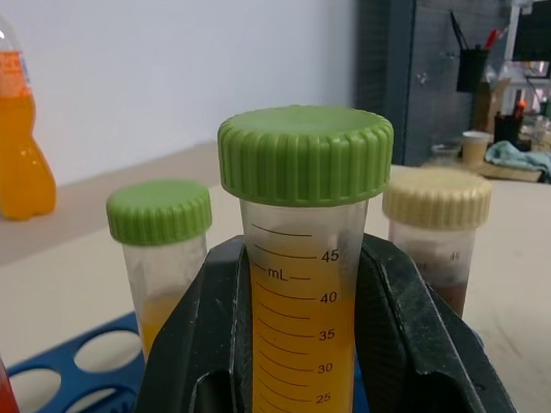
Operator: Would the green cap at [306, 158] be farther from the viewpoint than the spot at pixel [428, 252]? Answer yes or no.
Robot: no
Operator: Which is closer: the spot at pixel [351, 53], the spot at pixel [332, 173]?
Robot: spot at pixel [332, 173]
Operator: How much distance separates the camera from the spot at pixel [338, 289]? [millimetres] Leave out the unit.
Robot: 83
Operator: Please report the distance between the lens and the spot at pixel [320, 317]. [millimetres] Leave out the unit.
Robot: 84
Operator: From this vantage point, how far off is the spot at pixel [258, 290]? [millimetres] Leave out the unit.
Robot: 87
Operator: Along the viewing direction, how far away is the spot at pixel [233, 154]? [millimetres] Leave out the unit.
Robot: 73
